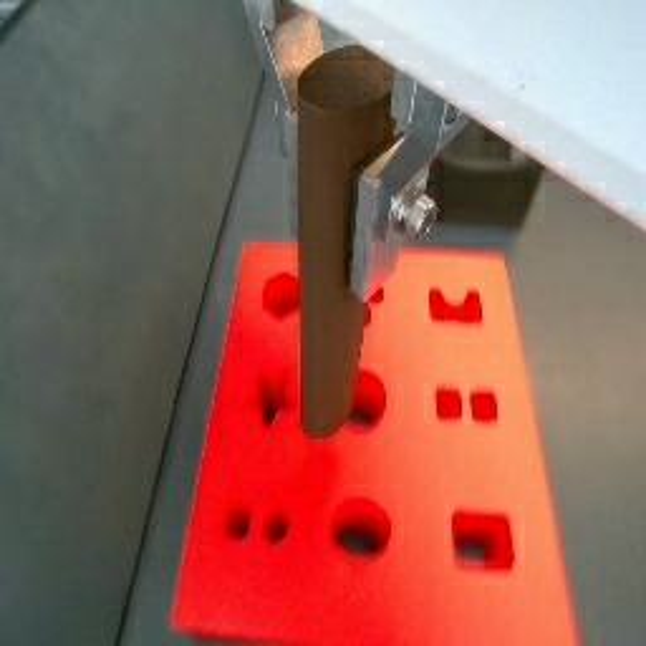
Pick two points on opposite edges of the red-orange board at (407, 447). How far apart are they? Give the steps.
Physical size ≈ 22.6 cm
Edge pixels: (208, 441), (541, 452)
Apparent size = √((541 - 208)² + (452 - 441)²) = 333 px
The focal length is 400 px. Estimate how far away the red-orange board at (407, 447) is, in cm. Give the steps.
Depth = focal length × physical size / apparent size = 400 × 22.6 / 333 = 27.1 cm
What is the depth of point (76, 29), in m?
0.359
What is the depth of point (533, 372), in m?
0.346
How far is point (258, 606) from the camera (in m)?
0.229
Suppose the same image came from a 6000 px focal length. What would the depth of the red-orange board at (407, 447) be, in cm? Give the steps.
Depth = focal length × physical size / apparent size = 6000 × 22.6 / 333 = 407.2 cm
